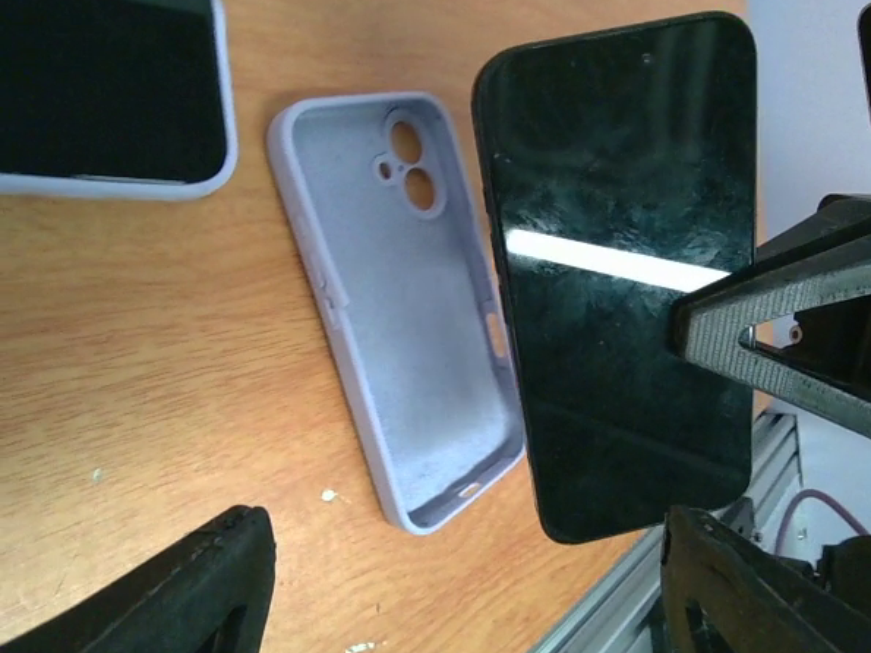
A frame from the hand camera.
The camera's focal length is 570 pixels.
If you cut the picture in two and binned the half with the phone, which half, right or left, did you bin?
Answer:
Right.
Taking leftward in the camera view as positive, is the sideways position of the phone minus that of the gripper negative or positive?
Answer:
Negative.
